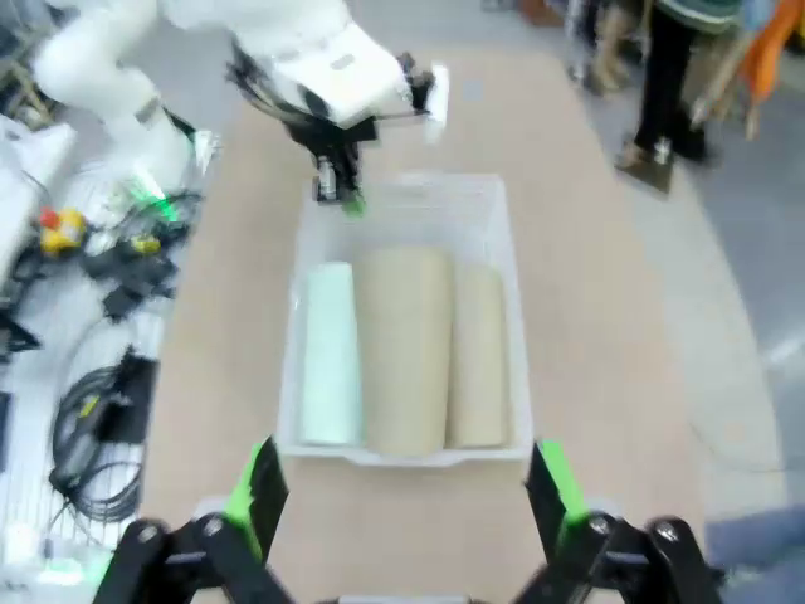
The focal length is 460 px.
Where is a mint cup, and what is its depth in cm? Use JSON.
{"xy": [333, 352], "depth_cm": 38.3}
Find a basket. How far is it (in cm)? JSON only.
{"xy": [403, 200], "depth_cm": 48.7}
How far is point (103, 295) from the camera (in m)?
0.68
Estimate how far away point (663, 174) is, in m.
1.72
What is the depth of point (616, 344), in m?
0.47
